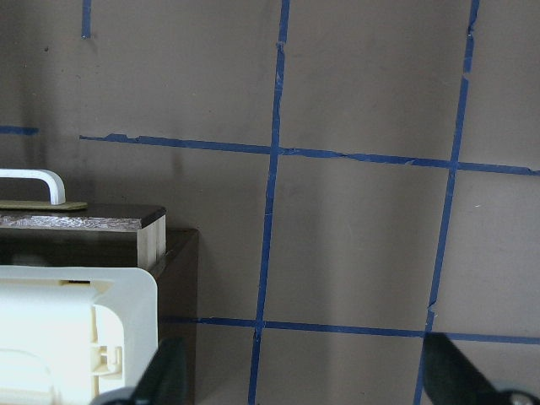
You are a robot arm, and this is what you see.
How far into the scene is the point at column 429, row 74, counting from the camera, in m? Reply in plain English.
Looking through the camera, the point at column 429, row 74 is about 0.502 metres away.
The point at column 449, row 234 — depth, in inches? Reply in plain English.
The depth of the point at column 449, row 234 is 21.0 inches.
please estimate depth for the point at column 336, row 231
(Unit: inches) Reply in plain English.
In this image, the depth of the point at column 336, row 231 is roughly 20.8 inches.
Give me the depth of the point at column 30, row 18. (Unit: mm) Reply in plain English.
Measured from the camera, the point at column 30, row 18 is 481 millimetres away.
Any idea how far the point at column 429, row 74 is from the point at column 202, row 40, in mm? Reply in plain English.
The vector from the point at column 429, row 74 to the point at column 202, row 40 has a length of 291 millimetres.
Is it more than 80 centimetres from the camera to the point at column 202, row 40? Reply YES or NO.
NO.
